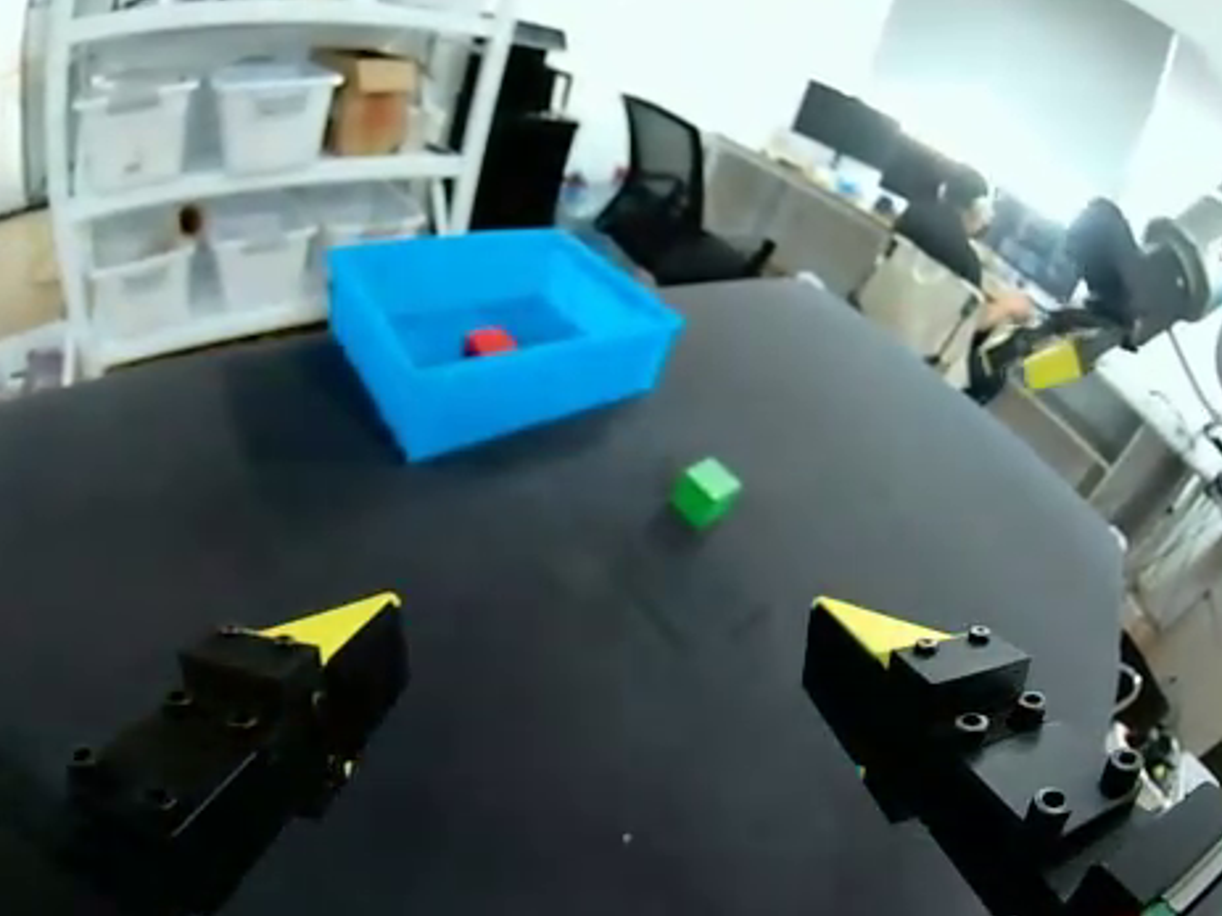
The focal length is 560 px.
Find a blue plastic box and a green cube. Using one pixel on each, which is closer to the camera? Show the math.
Blue plastic box: pixel (555, 281), depth ≈ 51.9 cm
Green cube: pixel (706, 492), depth ≈ 34.8 cm
Comparison: 34.8 < 51.9
Closer: green cube
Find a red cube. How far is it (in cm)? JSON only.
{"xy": [484, 336], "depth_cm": 40.3}
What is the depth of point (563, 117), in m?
1.67
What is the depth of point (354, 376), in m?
0.37
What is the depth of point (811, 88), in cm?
279.1
